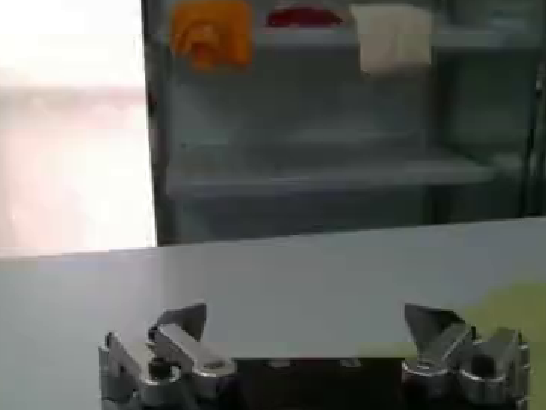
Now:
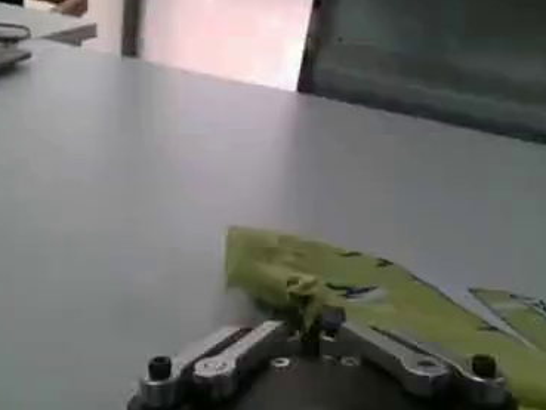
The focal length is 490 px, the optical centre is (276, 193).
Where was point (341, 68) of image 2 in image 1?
[192, 178]
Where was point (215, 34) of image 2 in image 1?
[56, 166]
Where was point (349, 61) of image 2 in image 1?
[198, 169]
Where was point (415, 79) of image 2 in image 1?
[262, 171]
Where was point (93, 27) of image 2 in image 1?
out of view
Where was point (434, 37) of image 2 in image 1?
[267, 124]
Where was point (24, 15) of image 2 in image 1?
out of view
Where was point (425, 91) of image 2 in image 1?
[274, 181]
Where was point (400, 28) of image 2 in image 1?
[235, 123]
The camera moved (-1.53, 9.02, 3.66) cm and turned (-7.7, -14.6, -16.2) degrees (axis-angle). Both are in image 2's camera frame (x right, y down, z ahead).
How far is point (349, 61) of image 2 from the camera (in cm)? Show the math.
In image 1: (198, 169)
Lens distortion: small
Corrected for the turn = (198, 169) rotated by (7.7, 14.6, 16.2) degrees = (341, 100)
Parallax in y = 100 - 61 = 39 px
Pixels from centre = 100 - 193 = -93 px
Depth = (focal length * move down - pixels from centre * move ahead) / parallax = (490 * 9.02 - (-93) * 3.66) / 39 = (4419.8 - (-340.38)) / 39 = 4760.18 / 39 = 122.1 cm
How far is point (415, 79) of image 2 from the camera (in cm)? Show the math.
In image 1: (262, 171)
Lens distortion: small
Corrected for the turn = (262, 171) rotated by (7.7, 14.6, 16.2) degrees = (405, 118)
Parallax in y = 118 - 79 = 39 px
Pixels from centre = 118 - 193 = -75 px
Depth = (focal length * move down - pixels from centre * move ahead) / parallax = (490 * 9.02 - (-75) * 3.66) / 39 = (4419.8 - (-274.5)) / 39 = 4694.3 / 39 = 120.4 cm
